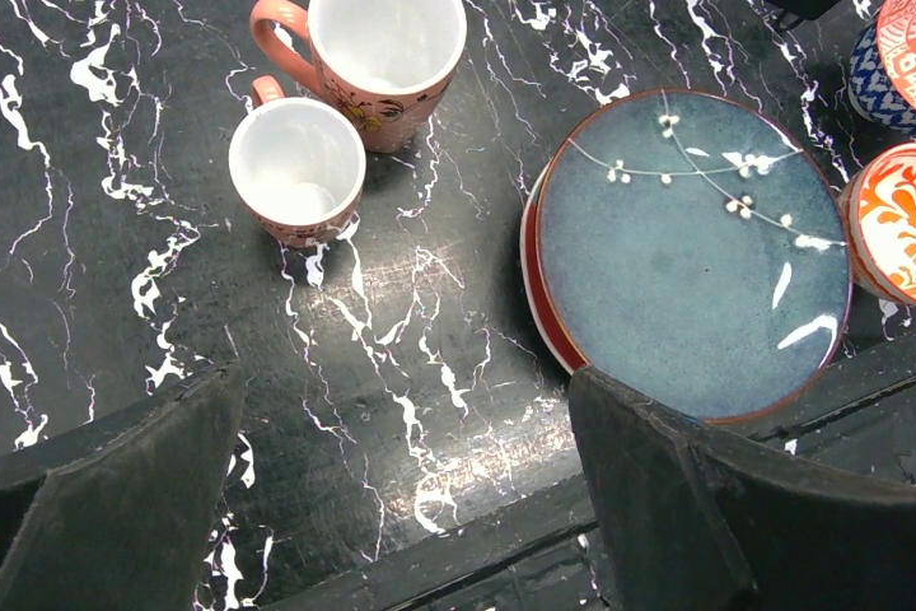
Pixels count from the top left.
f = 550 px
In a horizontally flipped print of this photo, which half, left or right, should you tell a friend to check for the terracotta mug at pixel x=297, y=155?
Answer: Right
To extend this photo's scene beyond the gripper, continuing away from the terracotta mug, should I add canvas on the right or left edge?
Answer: Right
